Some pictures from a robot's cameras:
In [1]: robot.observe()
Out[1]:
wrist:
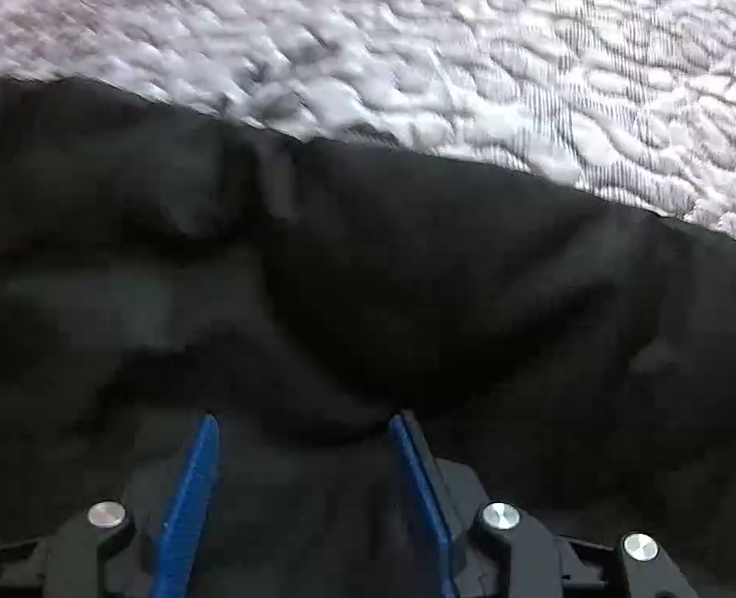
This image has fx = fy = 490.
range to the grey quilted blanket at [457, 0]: 0.197 m
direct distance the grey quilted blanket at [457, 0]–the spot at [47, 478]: 0.263 m
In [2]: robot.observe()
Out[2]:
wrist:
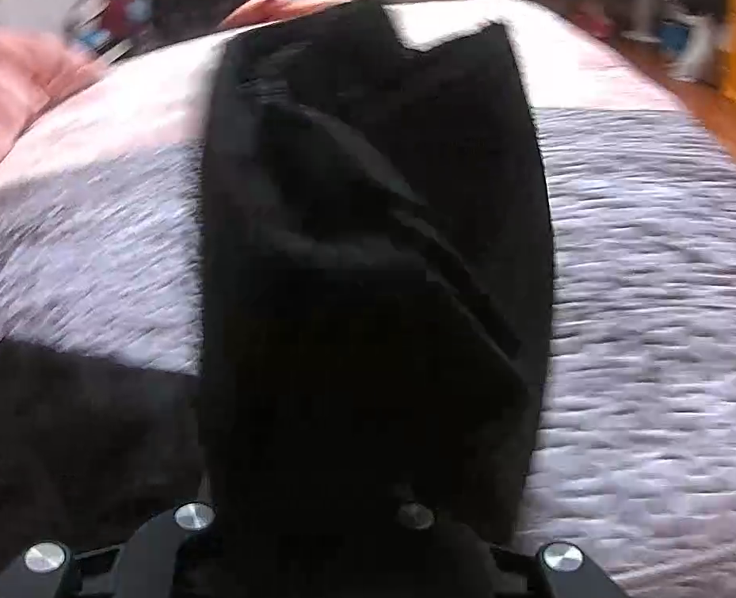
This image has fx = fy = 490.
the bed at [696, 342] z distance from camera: 0.339 m
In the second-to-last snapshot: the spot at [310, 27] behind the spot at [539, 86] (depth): 0.032 m
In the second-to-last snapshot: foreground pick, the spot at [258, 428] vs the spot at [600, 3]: the spot at [258, 428]
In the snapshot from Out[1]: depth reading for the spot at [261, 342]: 0.137 m
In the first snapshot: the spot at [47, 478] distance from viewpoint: 0.136 m
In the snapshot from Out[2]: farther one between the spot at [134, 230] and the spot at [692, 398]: the spot at [134, 230]
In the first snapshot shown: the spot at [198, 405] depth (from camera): 0.136 m
